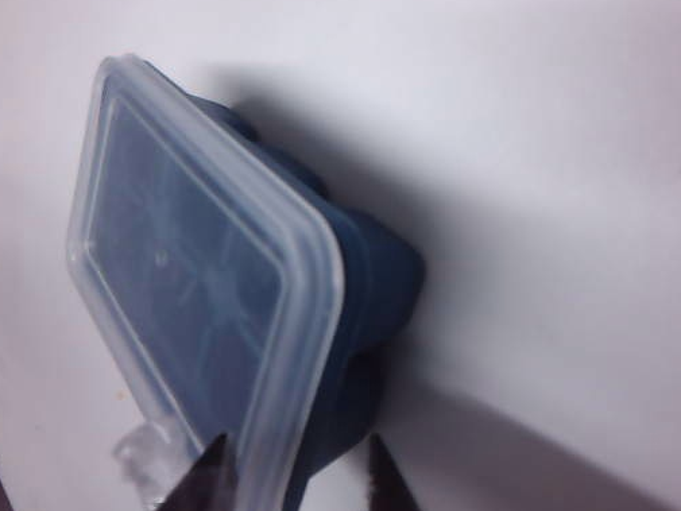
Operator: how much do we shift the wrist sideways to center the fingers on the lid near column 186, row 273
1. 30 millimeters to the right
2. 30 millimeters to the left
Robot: 2.
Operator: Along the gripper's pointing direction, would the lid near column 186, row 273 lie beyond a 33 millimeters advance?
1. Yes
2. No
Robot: 1.
